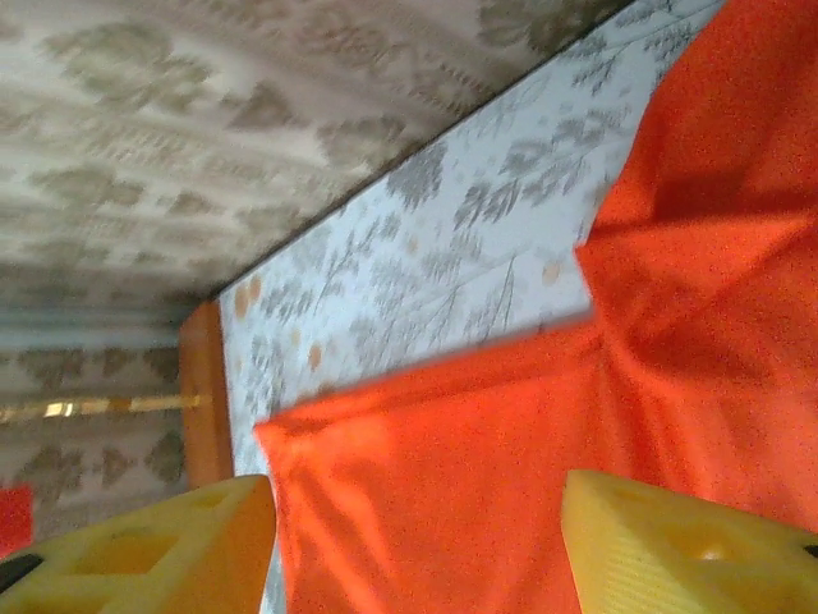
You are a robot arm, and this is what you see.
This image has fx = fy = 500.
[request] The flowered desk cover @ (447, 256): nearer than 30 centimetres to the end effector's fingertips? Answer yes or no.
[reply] Yes.
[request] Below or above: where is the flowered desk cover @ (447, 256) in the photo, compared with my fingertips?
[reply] Above.
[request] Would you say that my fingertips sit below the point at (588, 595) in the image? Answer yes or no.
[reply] No.
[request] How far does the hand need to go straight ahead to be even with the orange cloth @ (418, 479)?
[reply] Around 0.162 metres.
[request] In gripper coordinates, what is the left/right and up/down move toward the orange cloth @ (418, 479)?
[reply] Right by 0.004 metres, then down by 0.153 metres.
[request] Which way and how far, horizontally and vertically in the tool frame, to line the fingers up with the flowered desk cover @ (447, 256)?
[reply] Right by 0.021 metres, then down by 0.026 metres.
